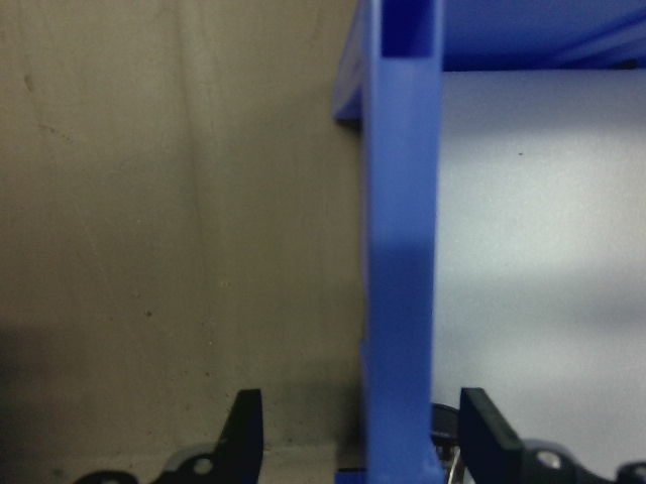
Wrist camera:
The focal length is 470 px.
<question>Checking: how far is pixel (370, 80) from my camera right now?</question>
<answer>Around 0.076 metres</answer>
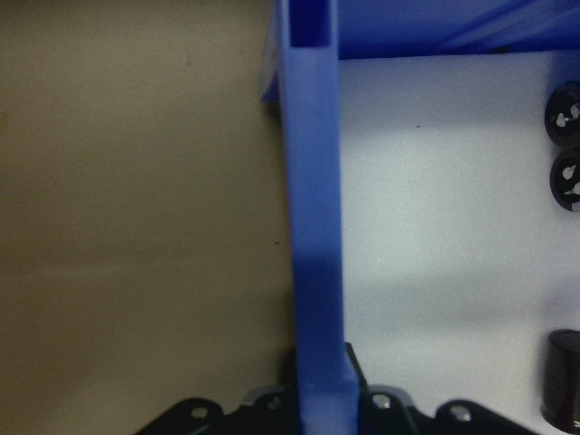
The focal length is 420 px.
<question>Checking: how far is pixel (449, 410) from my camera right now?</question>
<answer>Around 0.111 metres</answer>
